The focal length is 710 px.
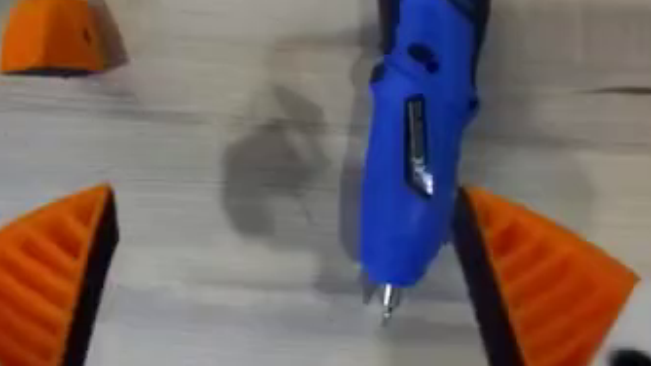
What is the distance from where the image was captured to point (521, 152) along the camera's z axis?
0.387 metres

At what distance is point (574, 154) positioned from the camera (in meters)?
0.388

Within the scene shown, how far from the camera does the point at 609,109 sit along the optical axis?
384 mm

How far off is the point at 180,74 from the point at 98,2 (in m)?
0.058

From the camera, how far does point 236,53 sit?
37.9 centimetres

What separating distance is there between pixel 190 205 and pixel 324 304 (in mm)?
93

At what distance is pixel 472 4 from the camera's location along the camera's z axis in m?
0.342

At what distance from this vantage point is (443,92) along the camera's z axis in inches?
13.50

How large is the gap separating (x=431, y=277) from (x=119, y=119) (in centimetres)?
19.2

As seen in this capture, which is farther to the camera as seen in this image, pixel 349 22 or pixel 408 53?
pixel 349 22

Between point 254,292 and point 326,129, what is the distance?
0.328 feet

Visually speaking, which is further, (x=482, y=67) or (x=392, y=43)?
(x=482, y=67)

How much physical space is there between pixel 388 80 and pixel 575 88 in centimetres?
10.8

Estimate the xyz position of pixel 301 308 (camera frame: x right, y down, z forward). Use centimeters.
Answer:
(-1.4, 7.0, 39.9)

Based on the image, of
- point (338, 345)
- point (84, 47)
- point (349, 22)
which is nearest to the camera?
point (84, 47)

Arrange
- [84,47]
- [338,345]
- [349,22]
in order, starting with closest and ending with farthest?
[84,47] < [349,22] < [338,345]

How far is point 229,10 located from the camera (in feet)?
1.234

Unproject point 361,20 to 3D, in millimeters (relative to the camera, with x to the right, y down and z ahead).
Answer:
(19, -86, 377)

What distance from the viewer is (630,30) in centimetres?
37.8

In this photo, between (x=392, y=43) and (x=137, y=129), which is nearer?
(x=392, y=43)

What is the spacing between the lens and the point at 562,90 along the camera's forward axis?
1.255 ft

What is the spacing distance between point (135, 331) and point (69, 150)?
0.109 m

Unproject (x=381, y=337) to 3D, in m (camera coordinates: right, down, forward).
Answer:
(0.031, 0.087, 0.402)
